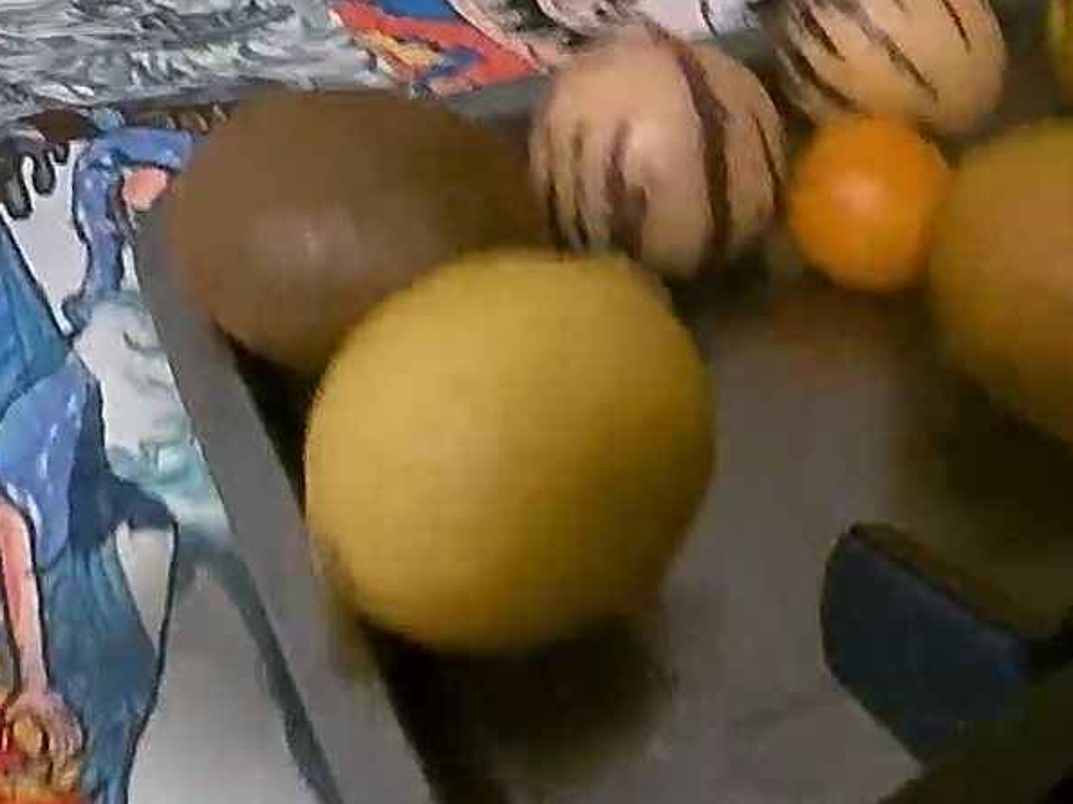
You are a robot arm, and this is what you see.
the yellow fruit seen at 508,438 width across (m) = 0.06
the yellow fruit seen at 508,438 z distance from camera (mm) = 176
